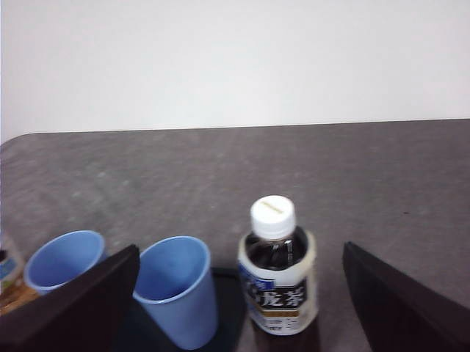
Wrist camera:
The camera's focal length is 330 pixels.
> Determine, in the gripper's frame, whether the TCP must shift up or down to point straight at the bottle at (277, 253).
Down
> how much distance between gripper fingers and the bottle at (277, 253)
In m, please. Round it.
Roughly 0.12 metres
